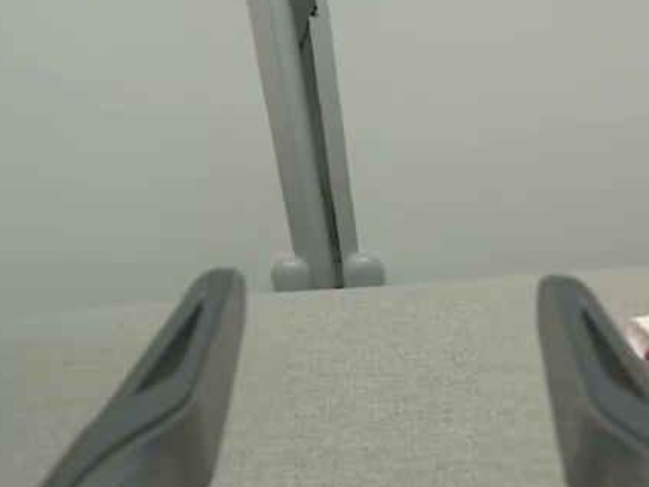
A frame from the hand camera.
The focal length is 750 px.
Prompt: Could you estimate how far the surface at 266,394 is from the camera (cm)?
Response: 33.5

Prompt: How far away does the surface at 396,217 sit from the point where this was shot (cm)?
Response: 70.2

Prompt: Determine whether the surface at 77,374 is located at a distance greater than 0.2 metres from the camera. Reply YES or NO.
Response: YES

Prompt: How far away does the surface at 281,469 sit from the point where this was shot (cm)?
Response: 28.6

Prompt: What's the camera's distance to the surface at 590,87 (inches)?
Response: 24.4

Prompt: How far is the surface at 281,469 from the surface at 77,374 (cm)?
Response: 14.2

